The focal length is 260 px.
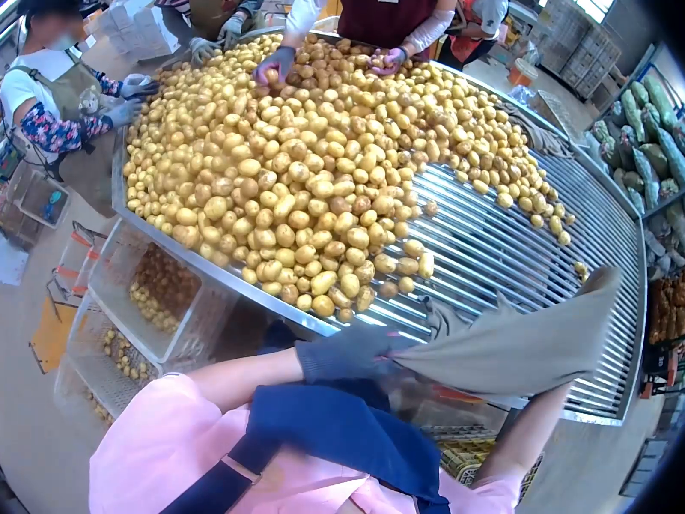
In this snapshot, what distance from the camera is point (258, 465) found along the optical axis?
16.1 cm

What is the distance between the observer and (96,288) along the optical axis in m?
0.702

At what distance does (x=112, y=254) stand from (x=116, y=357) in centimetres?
50.3

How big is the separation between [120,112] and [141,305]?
2.649ft

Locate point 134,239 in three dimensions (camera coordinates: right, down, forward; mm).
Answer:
(-908, -72, 894)

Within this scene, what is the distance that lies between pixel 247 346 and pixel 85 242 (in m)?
0.978

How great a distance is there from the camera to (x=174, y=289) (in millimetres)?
981

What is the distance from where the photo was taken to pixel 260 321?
120.4 cm

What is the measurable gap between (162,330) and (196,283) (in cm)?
26.1

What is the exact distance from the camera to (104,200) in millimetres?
623

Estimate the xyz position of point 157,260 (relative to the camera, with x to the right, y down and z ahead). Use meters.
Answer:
(-0.849, 0.022, 1.000)

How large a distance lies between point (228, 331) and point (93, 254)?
73.3 cm

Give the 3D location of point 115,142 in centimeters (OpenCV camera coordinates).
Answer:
(-79.4, -40.6, 60.6)

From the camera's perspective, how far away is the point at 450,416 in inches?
50.03

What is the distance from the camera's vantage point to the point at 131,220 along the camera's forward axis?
52.9 centimetres

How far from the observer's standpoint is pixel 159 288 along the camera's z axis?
97.9 centimetres

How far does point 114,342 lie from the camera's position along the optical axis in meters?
0.841
